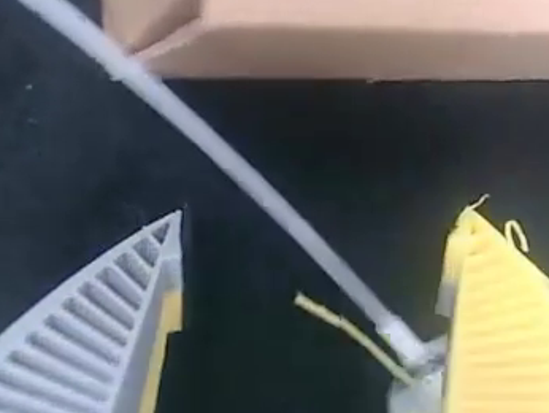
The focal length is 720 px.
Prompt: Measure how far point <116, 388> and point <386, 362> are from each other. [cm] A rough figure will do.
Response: 8 centimeters

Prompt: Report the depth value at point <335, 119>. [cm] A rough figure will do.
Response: 16 centimeters

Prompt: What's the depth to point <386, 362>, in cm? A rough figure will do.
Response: 16 centimeters

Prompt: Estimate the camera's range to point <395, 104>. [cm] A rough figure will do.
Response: 17 centimeters

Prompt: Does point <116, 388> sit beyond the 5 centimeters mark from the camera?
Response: Yep

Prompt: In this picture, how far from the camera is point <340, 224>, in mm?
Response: 161 millimeters

